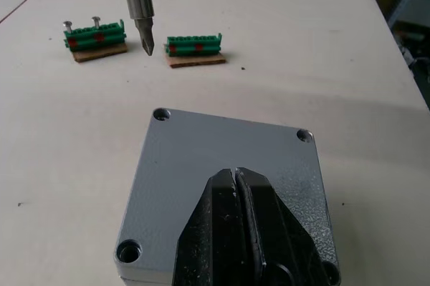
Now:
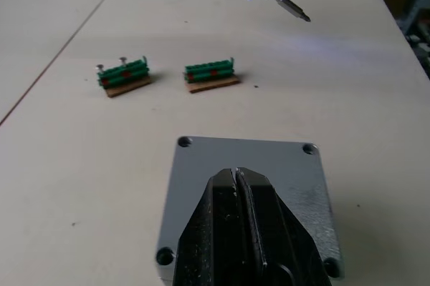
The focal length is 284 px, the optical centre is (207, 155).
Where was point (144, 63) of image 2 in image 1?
[121, 28]
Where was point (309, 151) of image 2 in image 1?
[303, 139]
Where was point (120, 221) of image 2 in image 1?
[78, 204]
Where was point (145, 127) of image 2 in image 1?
[116, 99]
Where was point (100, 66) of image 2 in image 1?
[68, 24]
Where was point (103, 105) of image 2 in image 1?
[69, 70]
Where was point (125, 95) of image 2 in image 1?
[96, 61]
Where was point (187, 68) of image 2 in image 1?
[169, 39]
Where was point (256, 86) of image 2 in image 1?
[242, 68]
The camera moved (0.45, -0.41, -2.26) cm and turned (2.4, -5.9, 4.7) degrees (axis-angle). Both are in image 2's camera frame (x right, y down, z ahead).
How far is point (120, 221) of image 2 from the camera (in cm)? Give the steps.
In image 1: (78, 204)
Lens distortion: small
Corrected for the turn = (78, 204) rotated by (-2.4, 5.9, -4.7) degrees = (116, 223)
Parallax in x = 116 - 120 = -4 px, too small to triangulate
Depth ≈ 18.5 cm
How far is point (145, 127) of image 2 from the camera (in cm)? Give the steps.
In image 1: (116, 99)
Lens distortion: small
Corrected for the turn = (116, 99) rotated by (-2.4, 5.9, -4.7) degrees = (144, 119)
Parallax in y = 119 - 127 = -8 px, too small to triangulate
Depth ≈ 23.7 cm
